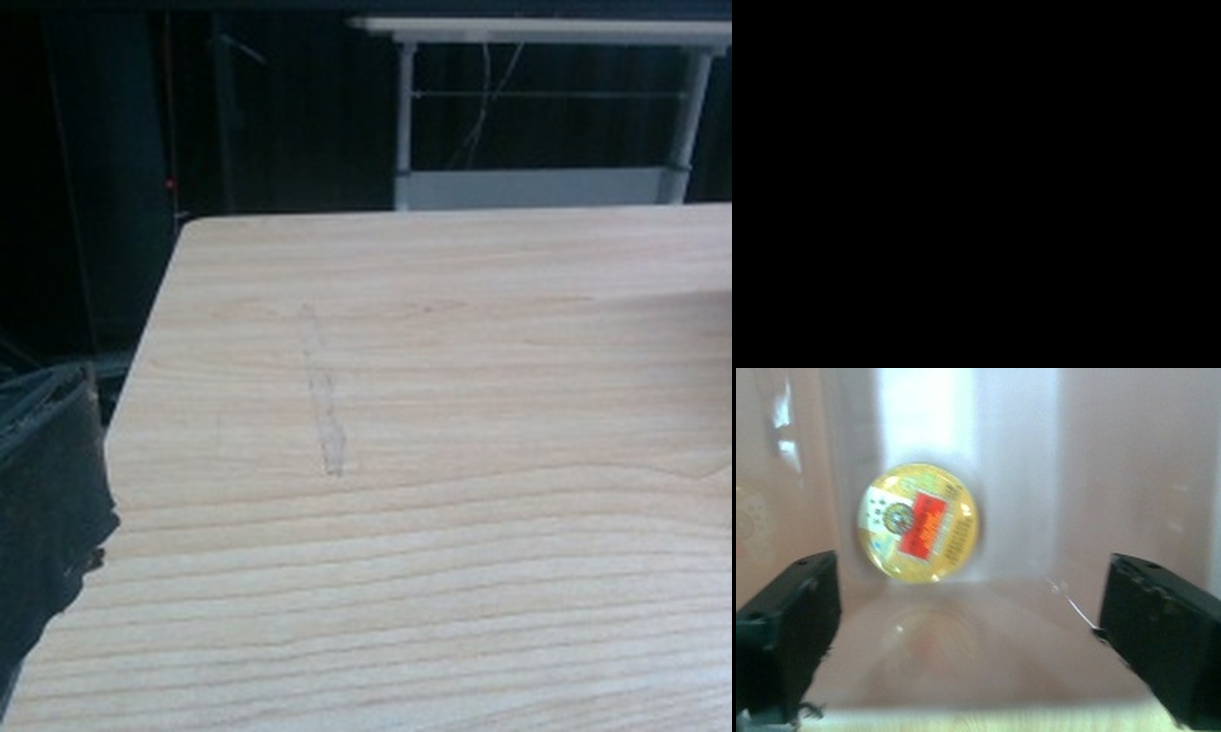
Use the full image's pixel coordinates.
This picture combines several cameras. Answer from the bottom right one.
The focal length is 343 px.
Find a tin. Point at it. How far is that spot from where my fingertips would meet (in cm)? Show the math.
Where the fingertips would meet: at (963, 575), depth ≈ 11.2 cm
Tin: at (918, 524), depth ≈ 20.5 cm
Ahead = object depth − fingertip depth = 20.5 − 11.2 = 9.3 cm
Right of the fingertips ≈ -1.9 cm
Down from the fingertips ≈ -2.6 cm
Total distance = √(ahead² + right² + down²) = √(9.3² + (-1.9)² + (-2.6)²) = 9.8 cm
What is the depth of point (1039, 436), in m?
0.211
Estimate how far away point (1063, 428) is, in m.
0.209
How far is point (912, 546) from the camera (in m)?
0.208
